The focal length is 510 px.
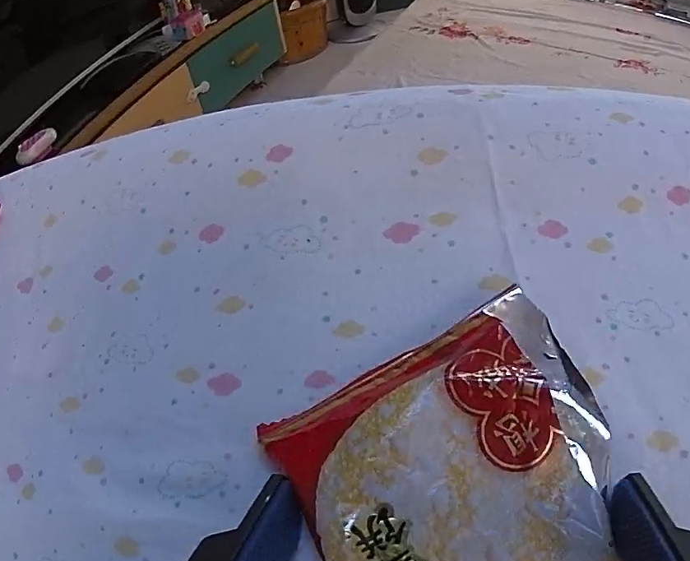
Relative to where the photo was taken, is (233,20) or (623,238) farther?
(233,20)

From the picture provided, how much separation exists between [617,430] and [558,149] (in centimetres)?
9.9

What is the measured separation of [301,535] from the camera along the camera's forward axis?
0.111 metres

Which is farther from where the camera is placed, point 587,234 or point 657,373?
point 587,234

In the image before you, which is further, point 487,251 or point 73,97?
point 73,97

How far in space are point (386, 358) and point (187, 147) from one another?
0.420 feet

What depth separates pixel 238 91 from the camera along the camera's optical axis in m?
1.667

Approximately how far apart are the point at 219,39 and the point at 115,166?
1526mm

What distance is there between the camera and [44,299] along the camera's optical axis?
7.40 inches

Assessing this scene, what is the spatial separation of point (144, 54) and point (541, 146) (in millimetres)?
1554

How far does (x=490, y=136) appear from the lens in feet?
0.556

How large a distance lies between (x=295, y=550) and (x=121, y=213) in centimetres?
15.2

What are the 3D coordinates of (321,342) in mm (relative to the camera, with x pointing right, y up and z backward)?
(-7, -18, -148)

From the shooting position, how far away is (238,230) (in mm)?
179

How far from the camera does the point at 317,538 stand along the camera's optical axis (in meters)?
0.105

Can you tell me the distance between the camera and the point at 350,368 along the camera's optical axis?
0.140 metres

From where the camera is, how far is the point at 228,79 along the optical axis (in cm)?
160.1

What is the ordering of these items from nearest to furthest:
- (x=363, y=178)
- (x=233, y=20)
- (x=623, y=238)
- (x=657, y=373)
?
(x=657, y=373), (x=623, y=238), (x=363, y=178), (x=233, y=20)

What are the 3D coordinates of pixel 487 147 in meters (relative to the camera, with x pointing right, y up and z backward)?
(0.048, 0.048, -0.168)

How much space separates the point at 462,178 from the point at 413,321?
2.17 inches

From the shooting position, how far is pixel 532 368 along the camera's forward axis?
0.109 m

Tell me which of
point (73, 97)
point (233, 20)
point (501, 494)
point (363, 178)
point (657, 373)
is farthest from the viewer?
point (233, 20)

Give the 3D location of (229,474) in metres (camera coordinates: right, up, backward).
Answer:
(-0.033, -0.050, -0.127)
